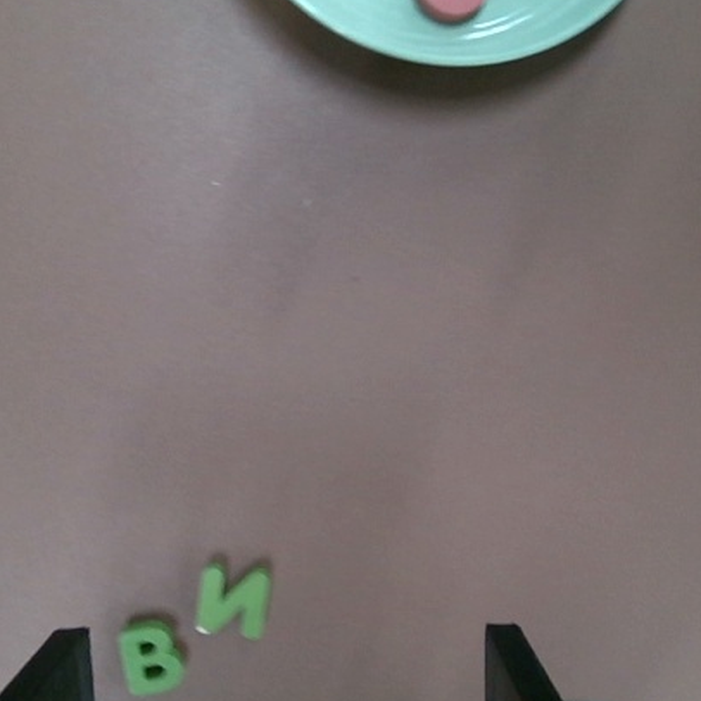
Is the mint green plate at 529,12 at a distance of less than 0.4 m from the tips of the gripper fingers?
Yep
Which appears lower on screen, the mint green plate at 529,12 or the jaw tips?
The jaw tips
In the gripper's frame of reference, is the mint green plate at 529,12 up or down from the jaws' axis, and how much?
Up 0.202 m
